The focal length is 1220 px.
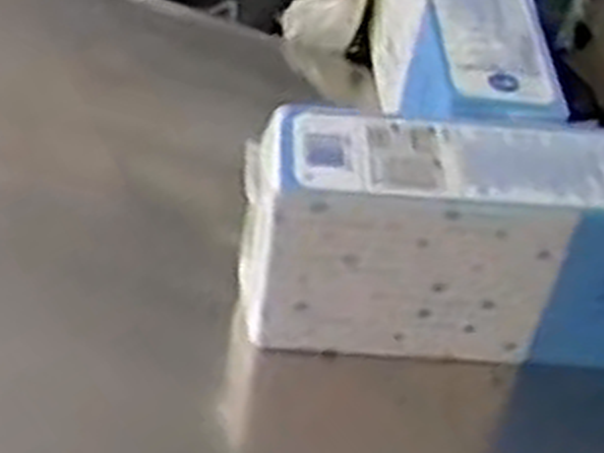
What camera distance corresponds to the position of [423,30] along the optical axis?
3.196 feet

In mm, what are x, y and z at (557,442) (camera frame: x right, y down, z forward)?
(201, 169, 968)

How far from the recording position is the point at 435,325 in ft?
2.896

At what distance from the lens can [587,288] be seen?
0.879 m

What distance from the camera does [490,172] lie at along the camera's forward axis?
82.4cm

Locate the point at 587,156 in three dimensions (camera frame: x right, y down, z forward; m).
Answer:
(0.200, -0.049, 0.862)

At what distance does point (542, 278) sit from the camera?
0.857m

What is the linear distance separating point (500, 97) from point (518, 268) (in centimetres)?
13.2

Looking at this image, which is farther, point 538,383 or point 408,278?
point 538,383

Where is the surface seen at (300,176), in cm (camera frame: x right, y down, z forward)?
(-0.1, -3.3, 80.3)

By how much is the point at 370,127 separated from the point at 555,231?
0.143 metres

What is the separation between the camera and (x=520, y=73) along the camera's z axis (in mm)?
914

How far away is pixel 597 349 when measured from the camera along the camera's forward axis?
92.2 cm

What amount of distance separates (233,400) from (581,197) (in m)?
0.322

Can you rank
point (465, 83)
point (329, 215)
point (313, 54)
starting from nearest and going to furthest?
point (329, 215) < point (465, 83) < point (313, 54)

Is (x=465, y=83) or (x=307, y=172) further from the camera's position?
(x=465, y=83)

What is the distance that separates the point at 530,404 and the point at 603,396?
56mm

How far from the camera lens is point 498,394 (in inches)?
36.82

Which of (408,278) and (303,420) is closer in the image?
(408,278)

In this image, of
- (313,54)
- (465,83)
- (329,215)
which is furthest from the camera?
(313,54)

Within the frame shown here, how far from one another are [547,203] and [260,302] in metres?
0.210

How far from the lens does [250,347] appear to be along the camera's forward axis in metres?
0.906

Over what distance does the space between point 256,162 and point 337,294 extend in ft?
0.352
